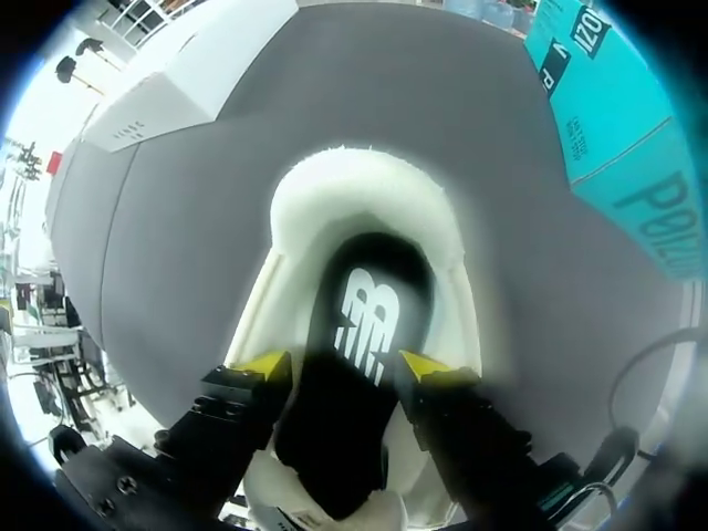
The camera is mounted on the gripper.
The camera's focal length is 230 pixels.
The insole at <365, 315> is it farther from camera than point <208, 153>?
No

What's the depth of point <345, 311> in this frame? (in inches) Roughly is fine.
About 5 in from the camera.

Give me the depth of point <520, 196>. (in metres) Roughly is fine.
The camera is 0.14 m from point <520, 196>.

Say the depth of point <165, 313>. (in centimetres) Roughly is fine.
Close to 19 cm.

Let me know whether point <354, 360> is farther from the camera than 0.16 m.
No

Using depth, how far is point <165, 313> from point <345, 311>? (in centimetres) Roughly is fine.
Looks like 20 cm.

